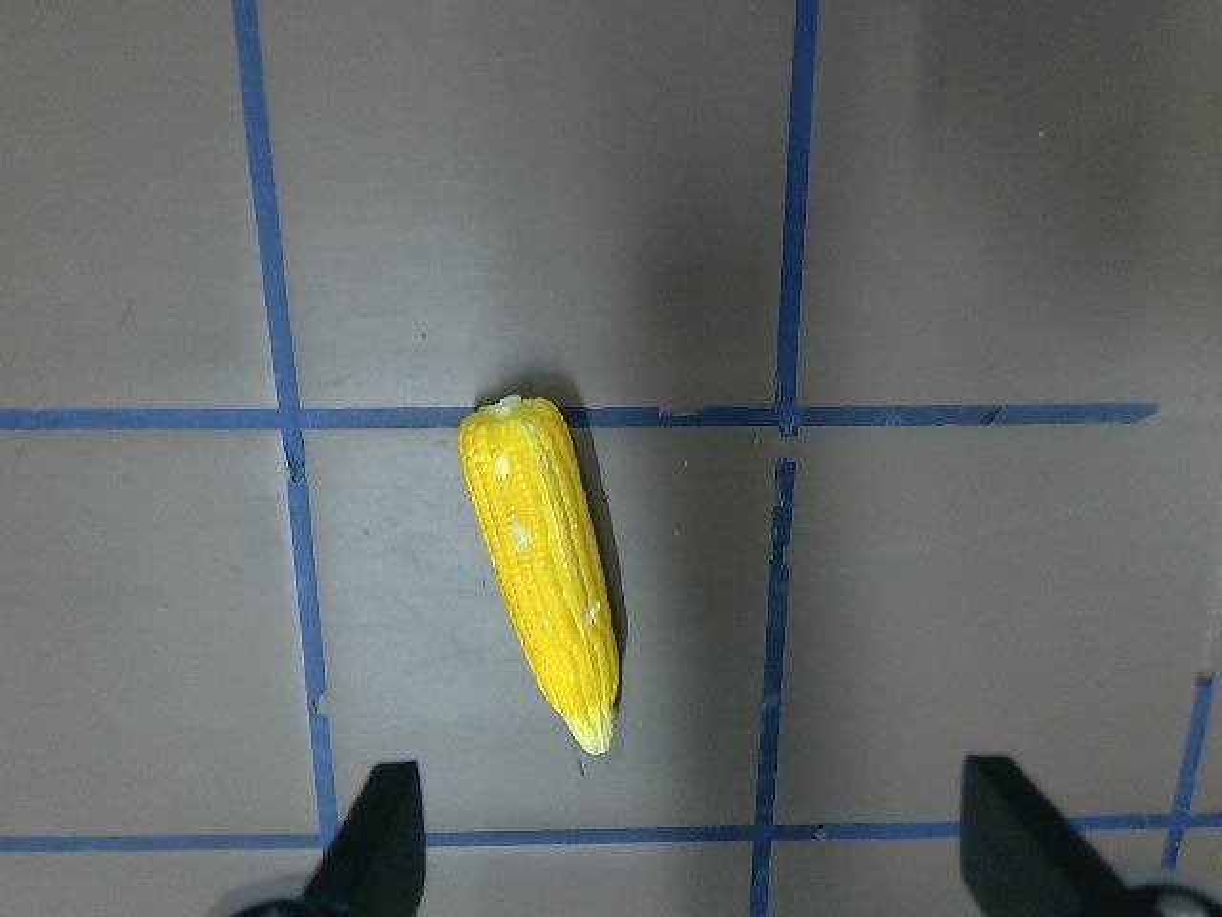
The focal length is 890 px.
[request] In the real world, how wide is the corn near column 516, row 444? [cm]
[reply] 4.7
